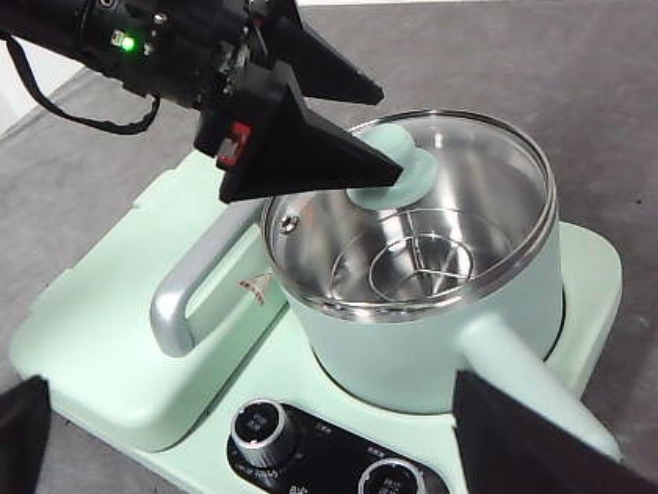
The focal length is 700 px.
The lateral correction needed for the appliance near (207, 370) is to the left.
The along-axis distance from the fingertips to the appliance near (207, 370) works out to 0.268m.
